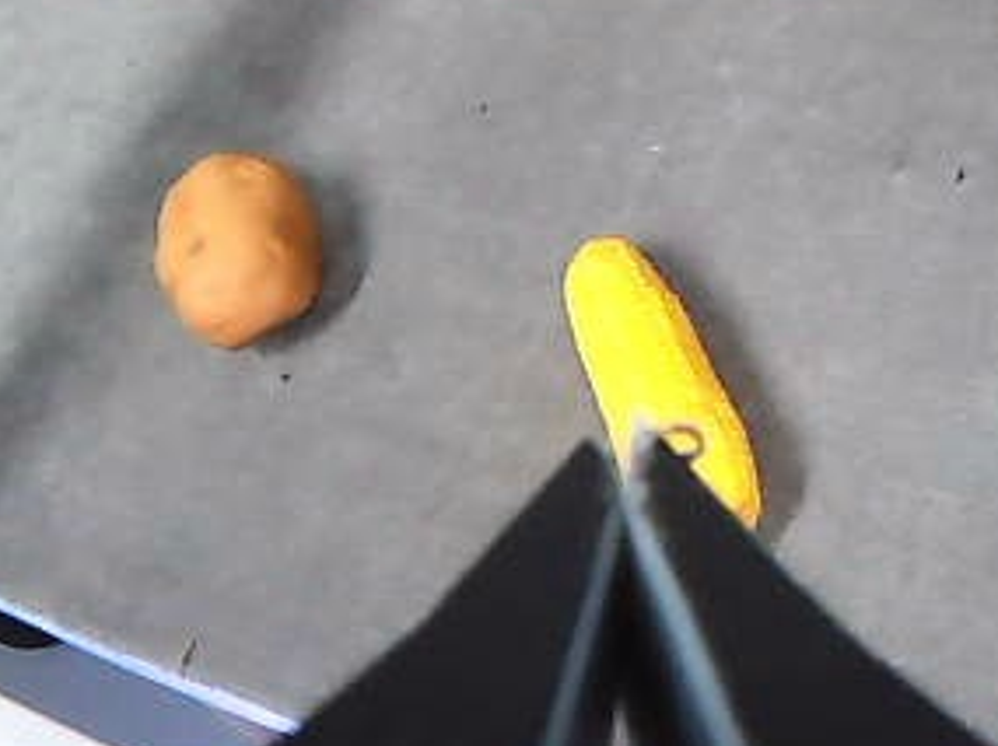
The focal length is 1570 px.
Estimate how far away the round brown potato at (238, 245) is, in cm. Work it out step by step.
Actual size ≈ 7.8 cm
Endpoints: (238, 155), (238, 344)
Apparent size = 344 - 155 = 189 px
Distance = focal length · actual size / apparent size = 1570 · 7.8 / 189 = 64.8 cm
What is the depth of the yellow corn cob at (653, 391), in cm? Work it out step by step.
Actual size ≈ 3.9 cm
Endpoints: (605, 417), (708, 364)
Apparent size = √((708 - 605)² + (417 - 364)²) = 116 px
Distance = focal length · actual size / apparent size = 1570 · 3.9 / 116 = 52.8 cm
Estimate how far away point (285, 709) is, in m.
0.55
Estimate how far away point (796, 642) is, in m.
0.09
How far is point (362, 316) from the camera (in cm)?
63.7
